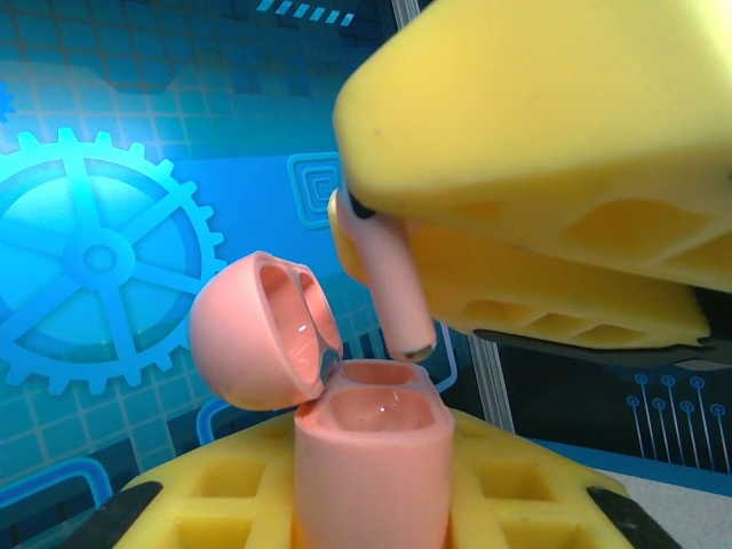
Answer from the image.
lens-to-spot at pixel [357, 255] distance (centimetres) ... 6.6
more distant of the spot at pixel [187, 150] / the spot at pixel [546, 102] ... spot at pixel [187, 150]
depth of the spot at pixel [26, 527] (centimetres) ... 42.2
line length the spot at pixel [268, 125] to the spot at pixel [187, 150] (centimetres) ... 13.2
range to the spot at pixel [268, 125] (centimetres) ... 64.6
